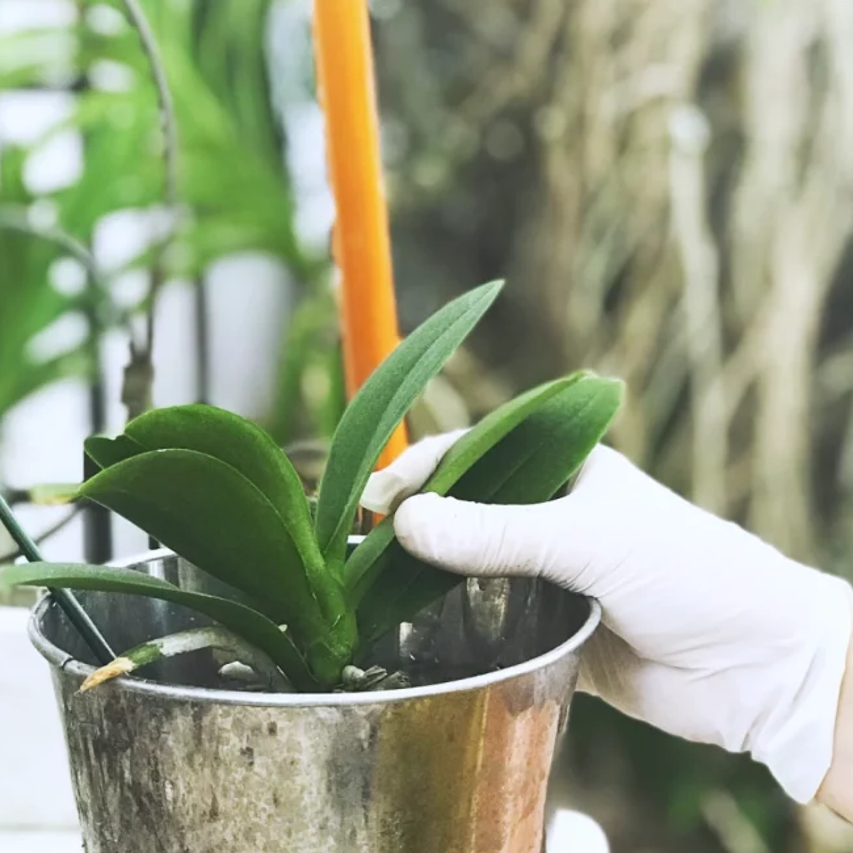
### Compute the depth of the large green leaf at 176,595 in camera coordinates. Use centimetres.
43.1 cm.

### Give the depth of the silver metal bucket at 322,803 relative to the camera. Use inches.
16.2 in.

